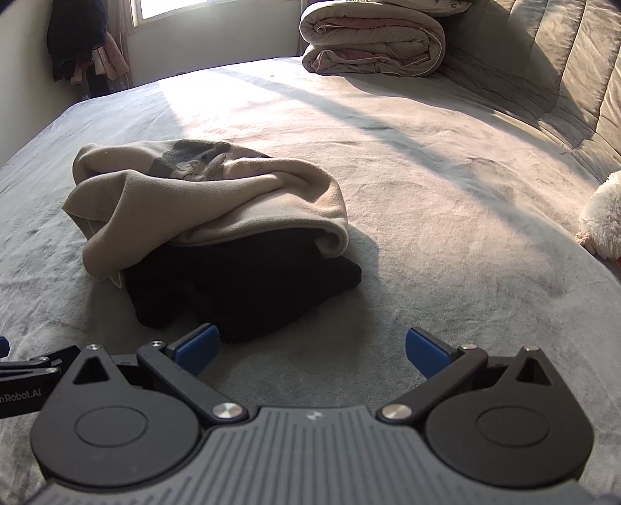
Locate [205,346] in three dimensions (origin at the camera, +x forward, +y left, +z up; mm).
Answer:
(112, 45, -37)

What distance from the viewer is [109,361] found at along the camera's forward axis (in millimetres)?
68

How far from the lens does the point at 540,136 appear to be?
42.7 cm

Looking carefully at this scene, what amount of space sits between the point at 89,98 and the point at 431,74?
102.44 inches

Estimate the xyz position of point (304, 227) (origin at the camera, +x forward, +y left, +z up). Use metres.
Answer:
(0.218, 0.006, 0.023)

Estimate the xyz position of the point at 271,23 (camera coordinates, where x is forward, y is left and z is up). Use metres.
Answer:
(1.725, 0.328, 1.865)

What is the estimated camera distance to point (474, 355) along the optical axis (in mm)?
77

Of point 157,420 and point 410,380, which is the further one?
point 410,380

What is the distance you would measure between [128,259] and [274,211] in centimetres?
11.7

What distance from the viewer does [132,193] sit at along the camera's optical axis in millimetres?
182

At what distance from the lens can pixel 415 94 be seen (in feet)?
1.991

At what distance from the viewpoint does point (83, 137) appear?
60.1cm

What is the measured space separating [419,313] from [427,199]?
153mm

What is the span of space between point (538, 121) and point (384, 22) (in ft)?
1.933

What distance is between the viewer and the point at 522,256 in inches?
9.14

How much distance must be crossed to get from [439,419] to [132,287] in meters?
0.221

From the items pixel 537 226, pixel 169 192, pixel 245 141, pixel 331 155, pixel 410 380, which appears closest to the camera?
pixel 410 380

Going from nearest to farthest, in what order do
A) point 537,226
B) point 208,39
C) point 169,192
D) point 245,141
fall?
point 169,192 → point 537,226 → point 245,141 → point 208,39

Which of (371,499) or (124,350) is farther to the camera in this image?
(124,350)

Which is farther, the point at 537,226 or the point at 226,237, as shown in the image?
the point at 537,226

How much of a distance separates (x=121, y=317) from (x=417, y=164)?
1.250ft

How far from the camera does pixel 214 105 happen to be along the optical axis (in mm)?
595

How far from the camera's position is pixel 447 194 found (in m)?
0.307
